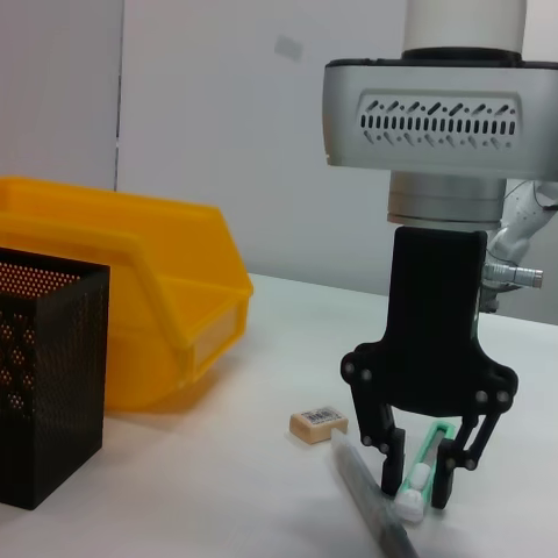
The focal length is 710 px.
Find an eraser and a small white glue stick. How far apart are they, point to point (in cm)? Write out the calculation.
Eraser: at (319, 422), depth ≈ 45.1 cm
Small white glue stick: at (413, 501), depth ≈ 37.4 cm
Difference across the image ≈ 5.2 cm
Depth difference = 45.1 - 37.4 = 7.7 cm
Straight-line distance = √(difference across the image² + depth difference²) = √(5.2² + 7.7²) = 9.3 cm
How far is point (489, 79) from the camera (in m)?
0.26
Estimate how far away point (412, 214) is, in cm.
30.9
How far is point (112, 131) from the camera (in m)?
0.86
